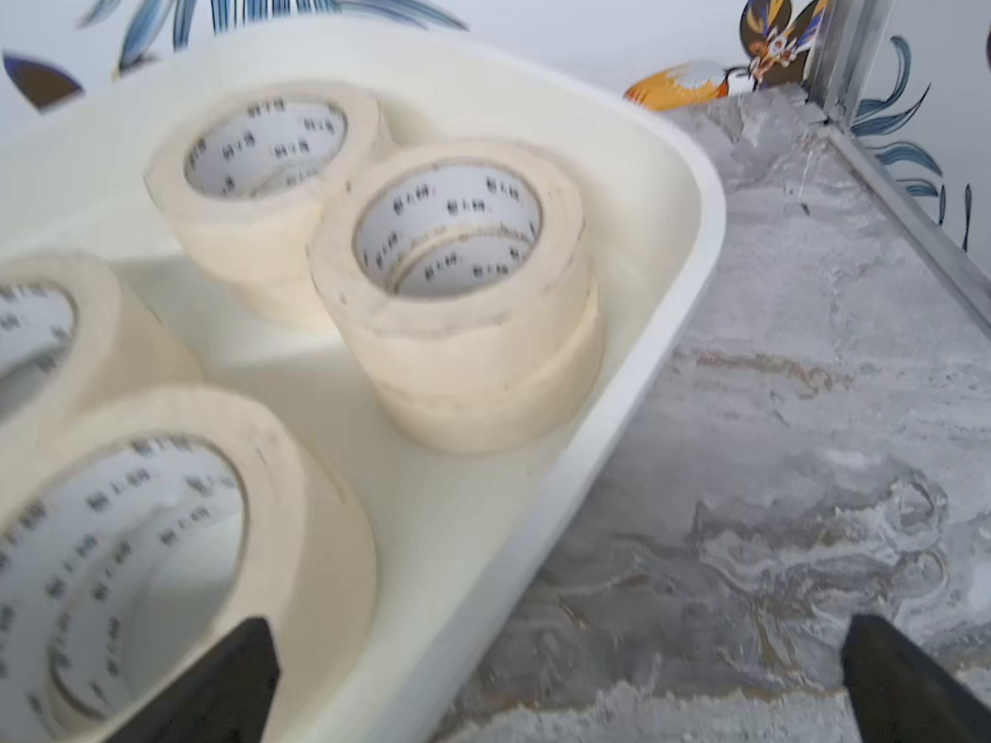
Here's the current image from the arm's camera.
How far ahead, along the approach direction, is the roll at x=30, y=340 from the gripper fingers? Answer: 5.5in
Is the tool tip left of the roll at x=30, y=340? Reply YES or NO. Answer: NO
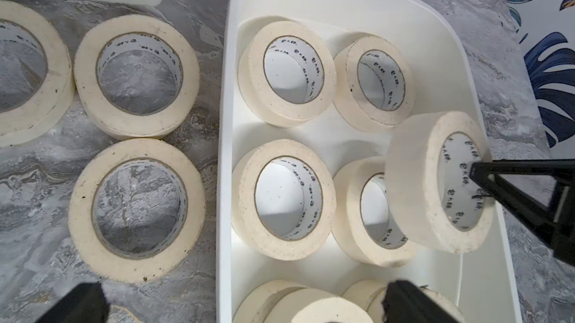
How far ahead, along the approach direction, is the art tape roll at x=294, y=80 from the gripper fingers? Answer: 12.7in
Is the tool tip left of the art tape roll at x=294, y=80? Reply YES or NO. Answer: YES
